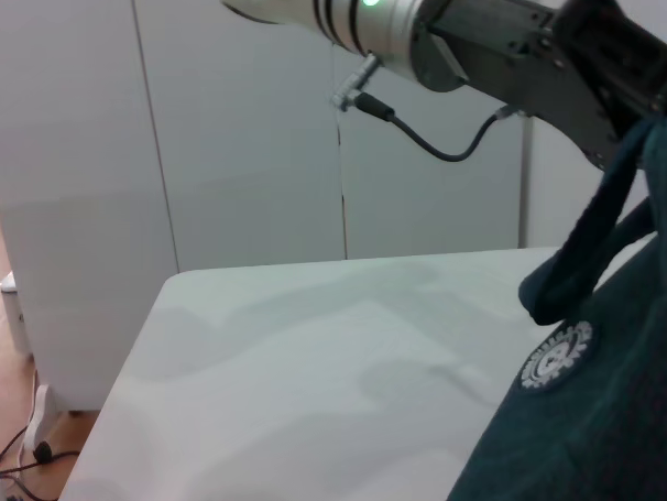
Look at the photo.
Query: Check whether the distance from the camera to pixel (590, 453) is below 0.41 m. Answer in JSON.
Result: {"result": true}
Query: Could you work out the distance between pixel (365, 335) and pixel (156, 497)? I need it in metres. Answer in JSON.
Result: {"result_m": 0.215}
Query: What's the distance from my viewpoint to pixel (398, 97)? I need it in metres. Answer in JSON.
Result: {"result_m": 1.300}
